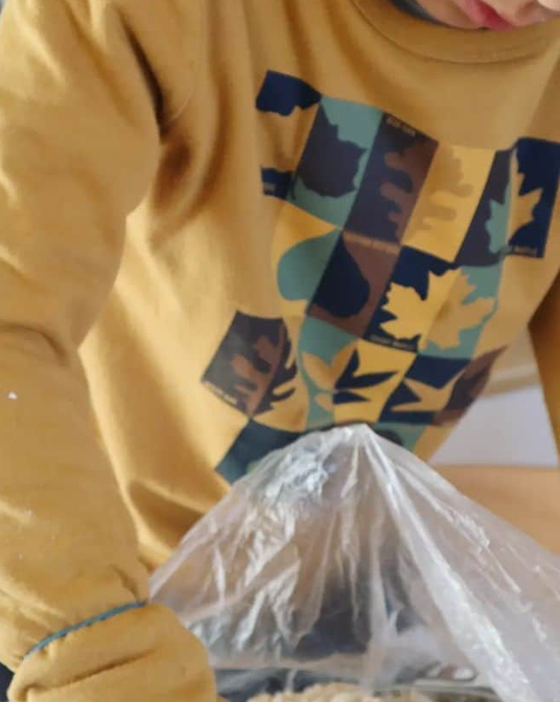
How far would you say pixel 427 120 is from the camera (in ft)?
1.55

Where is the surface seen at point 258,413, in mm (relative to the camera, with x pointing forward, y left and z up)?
(530, 10, -31)

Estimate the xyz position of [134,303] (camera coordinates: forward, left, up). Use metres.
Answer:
(0.52, 0.07, 0.02)

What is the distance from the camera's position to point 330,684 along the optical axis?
0.54 metres

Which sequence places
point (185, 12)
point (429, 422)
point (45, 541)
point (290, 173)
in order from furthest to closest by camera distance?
point (429, 422), point (290, 173), point (185, 12), point (45, 541)

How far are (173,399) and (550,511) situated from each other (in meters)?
0.26

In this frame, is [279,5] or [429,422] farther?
[429,422]

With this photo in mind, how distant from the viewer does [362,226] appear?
495 millimetres

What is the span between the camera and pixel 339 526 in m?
0.52

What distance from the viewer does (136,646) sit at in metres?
0.32

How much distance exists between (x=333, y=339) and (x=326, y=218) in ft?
0.24

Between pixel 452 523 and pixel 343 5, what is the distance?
0.22 meters

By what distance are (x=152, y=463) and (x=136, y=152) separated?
0.22 meters

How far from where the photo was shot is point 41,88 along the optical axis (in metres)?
0.35

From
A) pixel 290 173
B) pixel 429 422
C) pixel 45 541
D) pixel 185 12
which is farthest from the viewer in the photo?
pixel 429 422

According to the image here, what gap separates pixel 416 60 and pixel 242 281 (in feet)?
0.39

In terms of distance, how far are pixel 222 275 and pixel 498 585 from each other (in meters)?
0.18

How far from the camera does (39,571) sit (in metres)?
0.32

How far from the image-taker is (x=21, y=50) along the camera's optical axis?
0.36 meters

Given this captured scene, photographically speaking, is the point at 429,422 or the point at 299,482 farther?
the point at 429,422

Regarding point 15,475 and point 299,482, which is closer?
point 15,475

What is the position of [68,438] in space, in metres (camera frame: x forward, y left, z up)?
(0.34, 0.07, -0.03)

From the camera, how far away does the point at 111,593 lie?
0.33 meters
